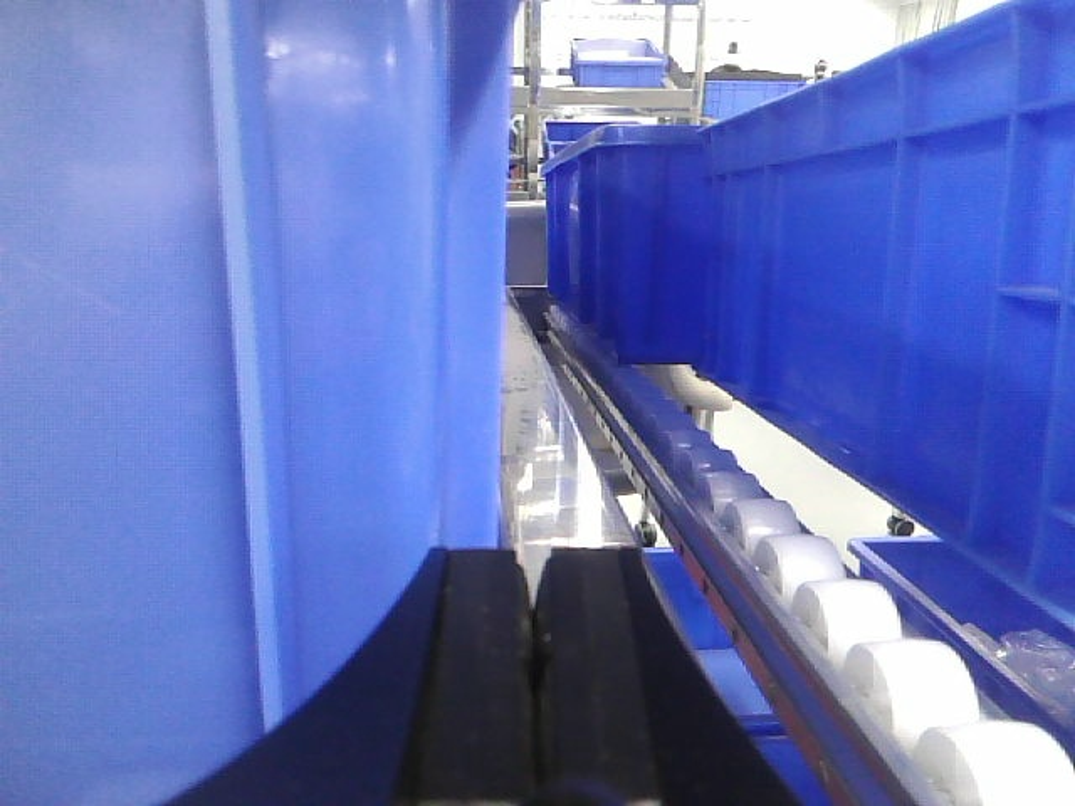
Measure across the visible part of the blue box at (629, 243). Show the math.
Actual size ~ 16.6 cm
Edges: (623, 127), (636, 362)
Size in the image = sqrt((636 - 623)**2 + (362 - 127)**2) = 235 px
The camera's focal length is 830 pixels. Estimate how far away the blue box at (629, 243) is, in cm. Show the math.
Distance = focal length * actual size / size in the image = 830 * 16.6 / 235 = 58.6 cm
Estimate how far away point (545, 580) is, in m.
0.100
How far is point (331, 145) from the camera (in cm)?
14.8
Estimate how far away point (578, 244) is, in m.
0.754
